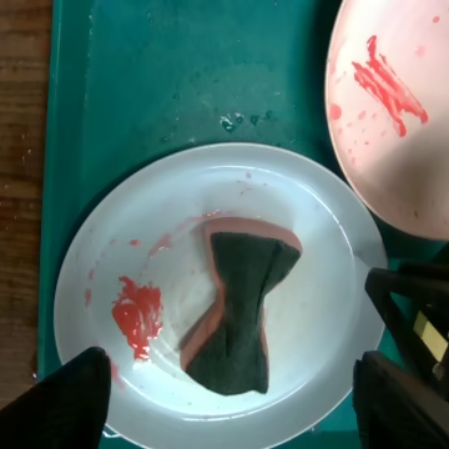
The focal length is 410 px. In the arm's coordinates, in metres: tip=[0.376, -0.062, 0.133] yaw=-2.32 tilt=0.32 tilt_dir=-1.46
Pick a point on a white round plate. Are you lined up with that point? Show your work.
White round plate: pixel (230, 180)
Where the gripper would land: (179, 235)
Offset right in the picture ≈ 0.027 m
Offset up in the picture ≈ 0.031 m
Picture right, in the arm's axes = (cos(yaw), sin(yaw)) = (cos(-2.32), sin(-2.32)) = (-0.681, -0.732)
Picture up, in the arm's axes = (-sin(yaw), cos(yaw)) = (0.732, -0.681)
Move = offset right * picture right + offset up * picture up = 0.027 * (-0.681, -0.732) + 0.031 * (0.732, -0.681) = (0.004, -0.041) m
Target = tip + move = (0.376, -0.062) + (0.004, -0.041) = (0.380, -0.103) m
Distance to move = sqrt(0.004^2 + (-0.041)^2) = 0.041 m
Lined up (within 0.02 m)? 0.041 >= 0.02, so no
